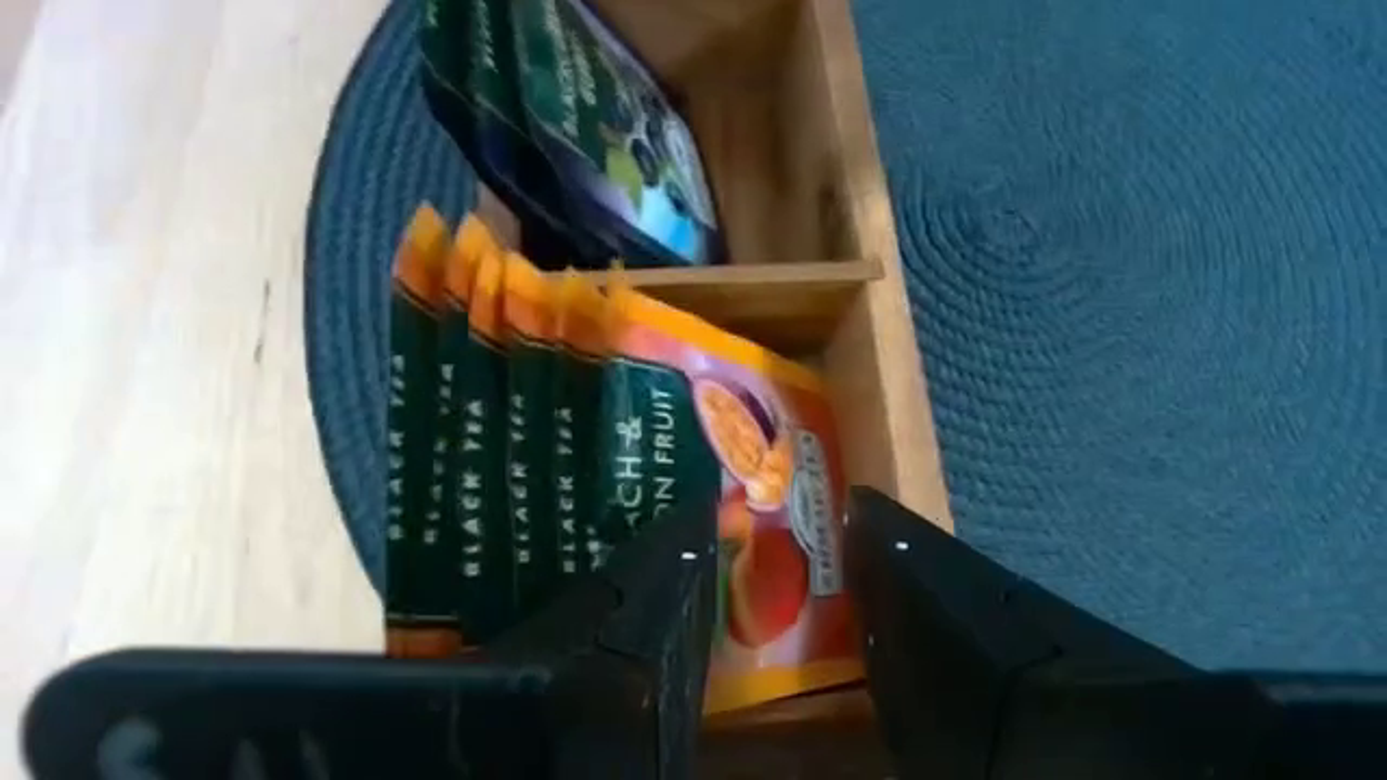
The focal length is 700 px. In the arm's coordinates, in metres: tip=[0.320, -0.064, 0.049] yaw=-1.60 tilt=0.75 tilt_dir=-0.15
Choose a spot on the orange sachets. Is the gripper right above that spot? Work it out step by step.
Orange sachets: at (597, 464)
Going straight down, the gripper lands at: (761, 522)
Gap right in the image ≈ -0.026 m
Gap up in the image ≈ 0.006 m
Image right, in the arm's axes = (cos(yaw), sin(yaw)) = (cos(-1.60), sin(-1.60)) = (-0.029, -1.000)
Image up, in the arm's axes = (-sin(yaw), cos(yaw)) = (1.000, -0.029)
Move = gap right × image right + gap up × image up = -0.026 × (-0.029, -1.000) + 0.006 × (1.000, -0.029) = (0.007, 0.026) m
Goal = tip + move = (0.320, -0.064) + (0.007, 0.026) = (0.327, -0.038) m
Distance to move = √(0.007² + 0.026²) = 0.027 m
Lined up (within 0.02 m)? 0.027 ≥ 0.02, so no
